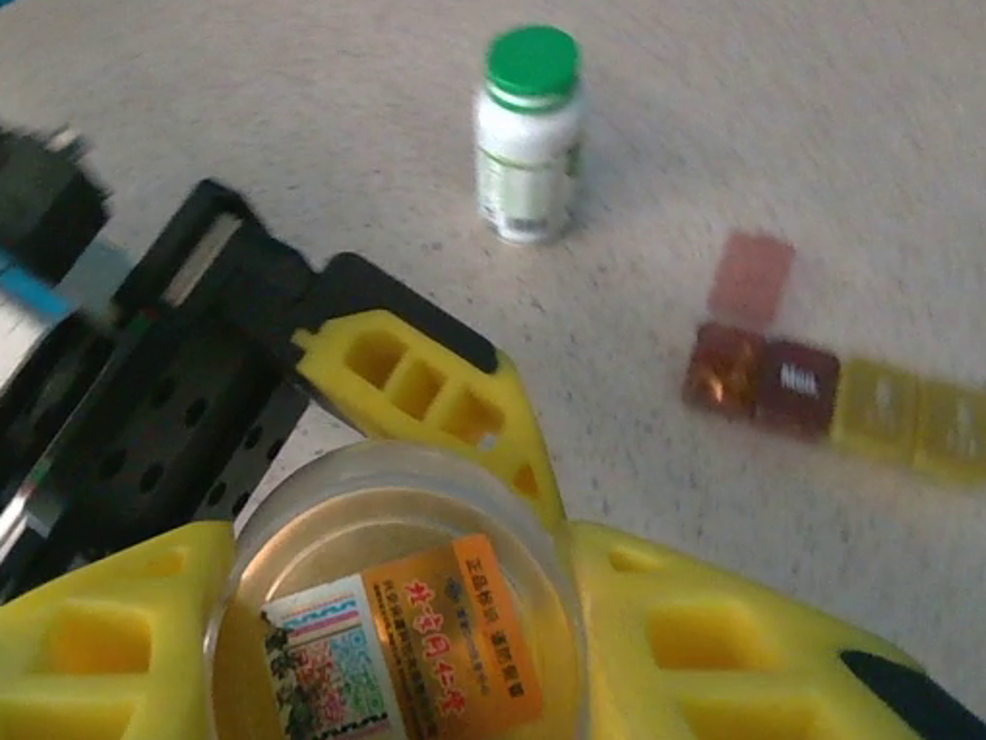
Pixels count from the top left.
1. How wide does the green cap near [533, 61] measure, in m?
0.037 m
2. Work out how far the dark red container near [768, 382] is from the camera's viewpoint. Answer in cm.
31.6 cm
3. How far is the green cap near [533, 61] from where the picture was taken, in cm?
31.6 cm
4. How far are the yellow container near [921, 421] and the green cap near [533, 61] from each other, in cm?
21.2 cm
